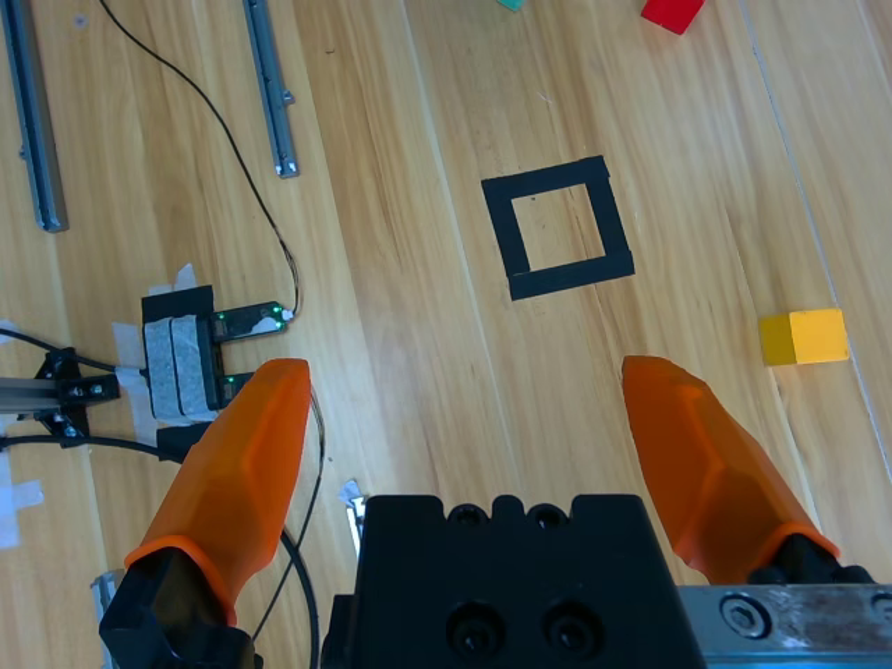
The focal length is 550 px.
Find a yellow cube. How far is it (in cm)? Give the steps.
Location: (800, 337)
Endpoints: (801, 311), (806, 362)
Apparent size = √((806 − 801)² + (362 − 311)²) = 51 px
Actual size ≈ 3.8 cm
Depth = focal length × actual size ÷ apparent size = 550 × 3.8 ÷ 51 = 41.0 cm
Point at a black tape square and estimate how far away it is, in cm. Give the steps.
Location: (587, 173)
Endpoints: (498, 241), (617, 214)
Apparent size = √((617 − 498)² + (241 − 214)²) = 122 px
Actual size ≈ 10.0 cm
Depth = focal length × actual size ÷ apparent size = 550 × 10.0 ÷ 122 = 45.1 cm
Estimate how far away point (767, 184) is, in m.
0.447
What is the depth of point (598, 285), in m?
0.435
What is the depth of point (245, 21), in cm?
45.3
